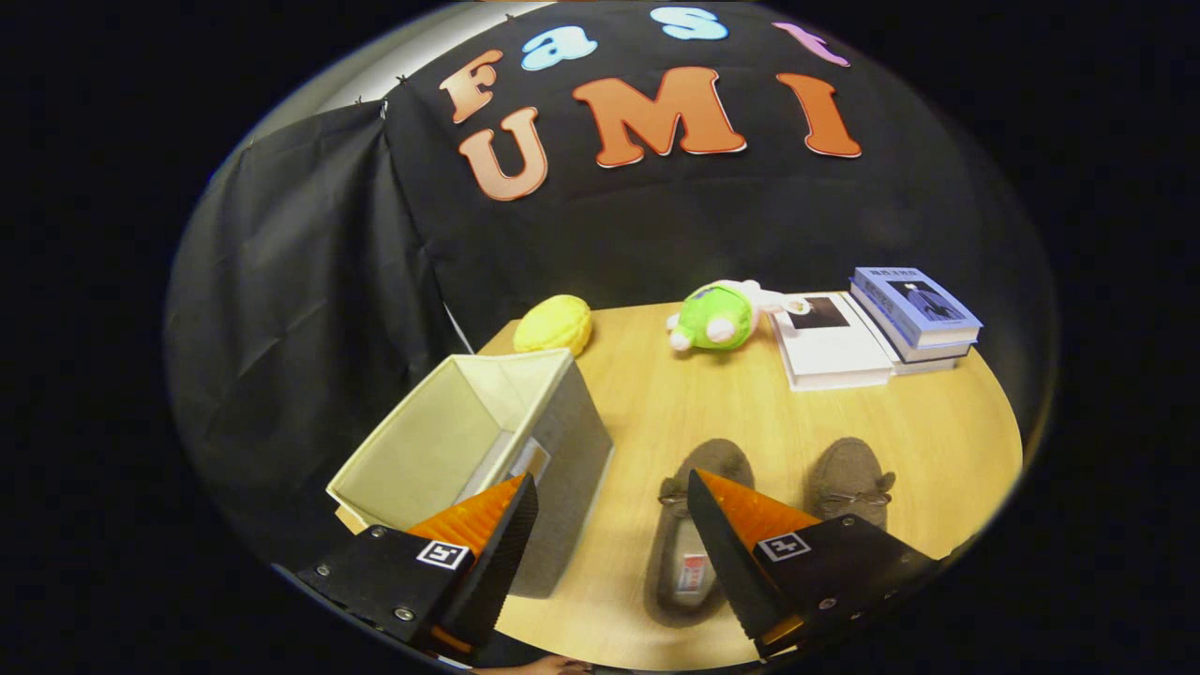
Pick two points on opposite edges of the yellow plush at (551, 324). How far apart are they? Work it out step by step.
Physical span ≈ 14.3 cm
Edge pixels: (519, 322), (592, 327)
Apparent span = sqrt((592 - 519)^2 + (327 - 322)^2) = 73 px
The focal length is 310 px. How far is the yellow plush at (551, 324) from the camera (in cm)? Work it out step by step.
Distance = focal length * physical span / apparent span = 310 * 14.3 / 73 = 60.7 cm
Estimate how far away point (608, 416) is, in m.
0.437
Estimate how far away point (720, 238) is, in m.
0.651
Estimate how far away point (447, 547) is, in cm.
6.4
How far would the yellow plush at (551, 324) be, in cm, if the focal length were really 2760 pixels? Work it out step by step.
Distance = focal length * physical span / apparent span = 2760 * 14.3 / 73 = 540.7 cm
